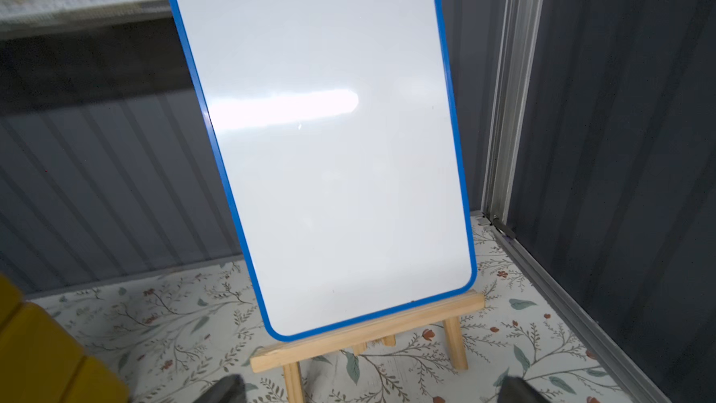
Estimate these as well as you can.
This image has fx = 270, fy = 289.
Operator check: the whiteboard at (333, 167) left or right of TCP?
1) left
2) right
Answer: 1) left
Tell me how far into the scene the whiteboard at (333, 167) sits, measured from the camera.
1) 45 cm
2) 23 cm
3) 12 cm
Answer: 2) 23 cm
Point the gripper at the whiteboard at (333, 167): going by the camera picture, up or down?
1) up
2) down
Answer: 1) up
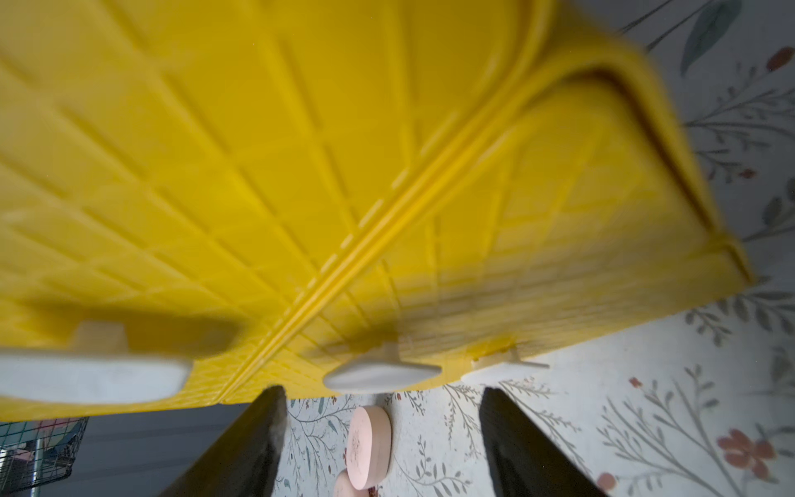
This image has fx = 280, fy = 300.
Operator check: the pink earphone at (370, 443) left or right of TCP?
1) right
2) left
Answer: 2) left
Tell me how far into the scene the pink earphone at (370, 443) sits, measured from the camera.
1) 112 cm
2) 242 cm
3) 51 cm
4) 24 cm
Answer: 4) 24 cm
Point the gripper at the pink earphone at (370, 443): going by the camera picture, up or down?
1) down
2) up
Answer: 1) down
